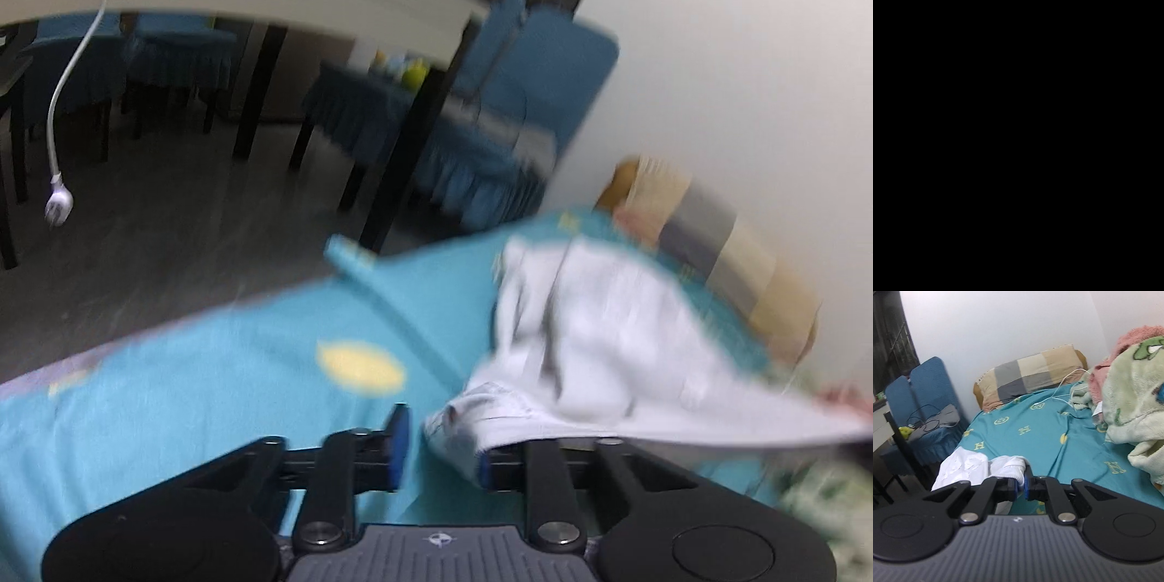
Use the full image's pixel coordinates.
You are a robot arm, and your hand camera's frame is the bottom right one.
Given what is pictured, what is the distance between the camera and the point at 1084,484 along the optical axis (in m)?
0.086

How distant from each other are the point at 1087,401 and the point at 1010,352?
802 mm

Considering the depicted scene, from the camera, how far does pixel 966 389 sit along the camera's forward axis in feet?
4.303

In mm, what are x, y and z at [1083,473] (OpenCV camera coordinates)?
(150, 85, 357)

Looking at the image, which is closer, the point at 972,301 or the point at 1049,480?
the point at 1049,480

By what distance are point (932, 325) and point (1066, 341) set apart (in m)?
1.132

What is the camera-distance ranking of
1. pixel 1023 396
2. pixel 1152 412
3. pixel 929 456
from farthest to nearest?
pixel 929 456
pixel 1023 396
pixel 1152 412

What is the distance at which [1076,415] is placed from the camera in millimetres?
637

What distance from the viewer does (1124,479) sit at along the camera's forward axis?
31.3 centimetres

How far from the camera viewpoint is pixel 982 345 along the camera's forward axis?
1.137 m

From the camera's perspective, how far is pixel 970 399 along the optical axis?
4.426ft

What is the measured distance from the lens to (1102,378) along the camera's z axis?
18.84 inches

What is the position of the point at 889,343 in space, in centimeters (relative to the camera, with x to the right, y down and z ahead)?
(-137.1, -97.0, 115.3)

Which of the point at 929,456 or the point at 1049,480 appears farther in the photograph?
the point at 929,456

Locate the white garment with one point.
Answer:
[1009,467]

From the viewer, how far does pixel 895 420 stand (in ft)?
4.110

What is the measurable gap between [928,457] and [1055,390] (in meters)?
0.996

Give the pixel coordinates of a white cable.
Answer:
(1052, 397)

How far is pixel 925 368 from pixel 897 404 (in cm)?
43.0

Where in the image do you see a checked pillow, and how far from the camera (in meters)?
(1029,371), 0.989 meters
